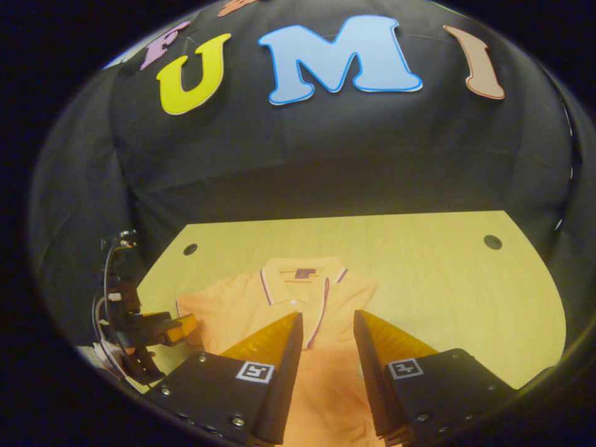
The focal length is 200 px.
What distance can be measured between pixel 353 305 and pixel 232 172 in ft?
1.638

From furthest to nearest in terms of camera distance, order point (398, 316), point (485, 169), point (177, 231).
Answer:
point (177, 231) → point (485, 169) → point (398, 316)

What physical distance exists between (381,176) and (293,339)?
18.18 inches

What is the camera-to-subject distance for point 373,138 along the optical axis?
1.310 ft

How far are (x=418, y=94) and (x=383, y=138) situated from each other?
16.3cm

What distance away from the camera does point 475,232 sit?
0.354 metres

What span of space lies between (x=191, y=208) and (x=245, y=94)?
47.8 centimetres

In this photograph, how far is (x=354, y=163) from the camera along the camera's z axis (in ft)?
1.479

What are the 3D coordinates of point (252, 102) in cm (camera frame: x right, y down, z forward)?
(-13.0, -35.0, 41.6)

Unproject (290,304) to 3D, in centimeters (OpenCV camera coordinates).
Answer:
(-1.6, 16.3, 32.8)

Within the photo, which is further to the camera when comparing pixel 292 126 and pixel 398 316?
pixel 292 126

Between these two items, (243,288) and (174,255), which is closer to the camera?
(243,288)

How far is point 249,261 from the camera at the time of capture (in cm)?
46.0

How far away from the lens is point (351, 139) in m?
0.416

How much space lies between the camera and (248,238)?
0.546 metres

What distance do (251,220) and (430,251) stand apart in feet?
1.732

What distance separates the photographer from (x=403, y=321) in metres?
0.248

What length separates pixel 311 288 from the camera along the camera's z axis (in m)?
0.349

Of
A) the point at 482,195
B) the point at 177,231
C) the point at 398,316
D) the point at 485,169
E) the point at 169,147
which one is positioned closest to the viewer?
the point at 398,316

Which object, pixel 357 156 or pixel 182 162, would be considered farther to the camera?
pixel 182 162

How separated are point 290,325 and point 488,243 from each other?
0.494 metres

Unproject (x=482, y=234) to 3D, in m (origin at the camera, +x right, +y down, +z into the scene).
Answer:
(0.456, 0.029, 0.339)

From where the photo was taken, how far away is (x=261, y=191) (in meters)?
0.564
